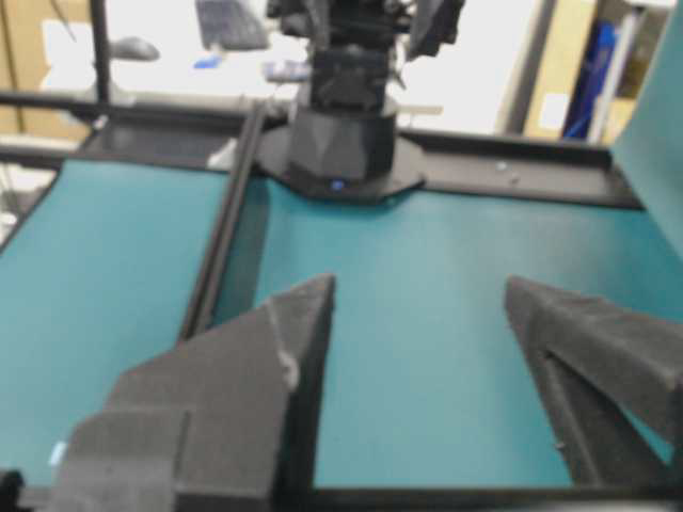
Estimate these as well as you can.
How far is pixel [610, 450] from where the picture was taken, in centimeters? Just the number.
12.5
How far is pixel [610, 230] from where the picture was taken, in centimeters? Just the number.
81.1
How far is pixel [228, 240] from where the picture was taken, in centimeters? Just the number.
64.6
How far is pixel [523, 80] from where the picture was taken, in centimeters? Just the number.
245.1
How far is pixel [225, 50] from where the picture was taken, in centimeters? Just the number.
131.3
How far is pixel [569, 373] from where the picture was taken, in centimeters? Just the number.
13.5
